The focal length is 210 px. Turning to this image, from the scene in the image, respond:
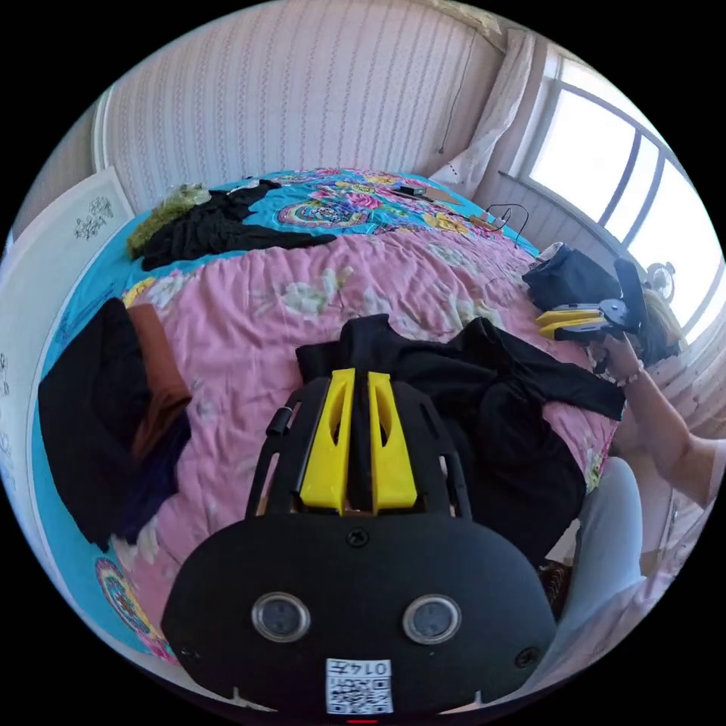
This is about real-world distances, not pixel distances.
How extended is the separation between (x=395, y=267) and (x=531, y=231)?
1905 mm

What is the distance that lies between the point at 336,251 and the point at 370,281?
16.0cm

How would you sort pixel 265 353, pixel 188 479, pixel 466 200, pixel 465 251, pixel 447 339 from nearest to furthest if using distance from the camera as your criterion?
pixel 188 479, pixel 265 353, pixel 447 339, pixel 465 251, pixel 466 200

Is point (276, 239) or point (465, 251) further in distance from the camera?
point (465, 251)

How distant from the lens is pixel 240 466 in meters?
0.25

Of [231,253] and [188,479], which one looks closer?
[188,479]

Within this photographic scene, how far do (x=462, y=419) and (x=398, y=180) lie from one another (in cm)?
171.7

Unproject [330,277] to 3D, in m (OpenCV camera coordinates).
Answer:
(-0.082, -0.220, 0.473)

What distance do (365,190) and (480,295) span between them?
36.46 inches

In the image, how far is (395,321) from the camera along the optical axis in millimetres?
442

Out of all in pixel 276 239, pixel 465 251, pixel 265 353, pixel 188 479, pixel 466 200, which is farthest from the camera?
pixel 466 200

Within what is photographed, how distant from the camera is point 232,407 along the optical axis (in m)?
0.29

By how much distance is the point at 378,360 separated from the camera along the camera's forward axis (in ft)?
1.10

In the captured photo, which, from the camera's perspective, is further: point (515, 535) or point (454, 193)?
point (454, 193)

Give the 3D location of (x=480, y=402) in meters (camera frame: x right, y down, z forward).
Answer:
(0.196, 0.055, 0.327)

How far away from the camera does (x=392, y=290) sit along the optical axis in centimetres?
48.5

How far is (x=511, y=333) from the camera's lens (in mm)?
487

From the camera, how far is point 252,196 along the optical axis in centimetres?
72.3

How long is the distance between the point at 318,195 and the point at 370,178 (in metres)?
0.60

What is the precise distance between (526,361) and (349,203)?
94.6 centimetres

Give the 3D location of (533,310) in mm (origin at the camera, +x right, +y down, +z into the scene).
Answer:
(578, -204, 577)

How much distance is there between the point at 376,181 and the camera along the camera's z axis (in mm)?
1093

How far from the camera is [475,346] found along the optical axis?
16.68 inches
